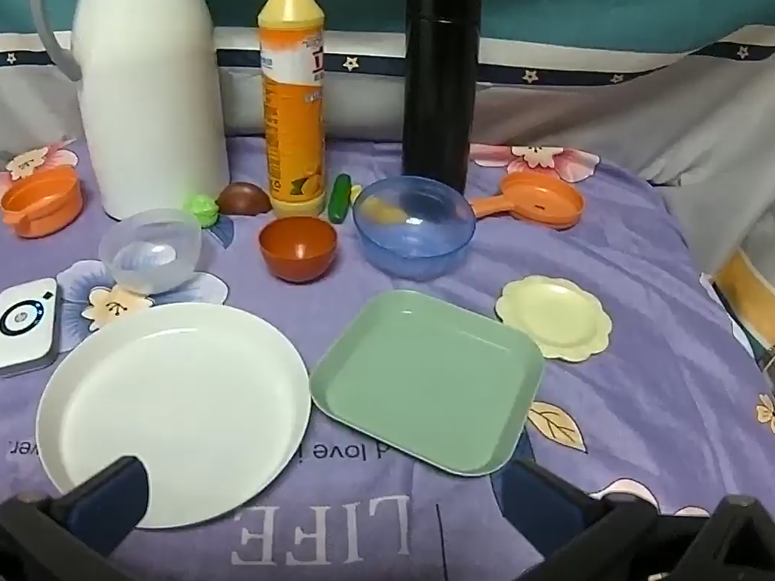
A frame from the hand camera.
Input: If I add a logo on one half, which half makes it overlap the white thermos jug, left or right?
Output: left
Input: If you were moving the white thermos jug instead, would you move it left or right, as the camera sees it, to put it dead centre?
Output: right
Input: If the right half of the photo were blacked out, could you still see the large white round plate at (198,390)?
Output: yes
